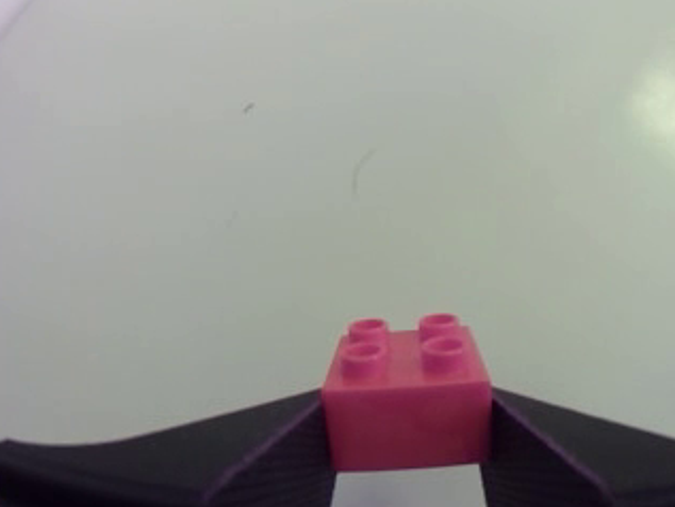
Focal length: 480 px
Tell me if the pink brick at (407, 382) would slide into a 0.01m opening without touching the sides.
no

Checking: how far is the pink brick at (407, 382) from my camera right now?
93mm

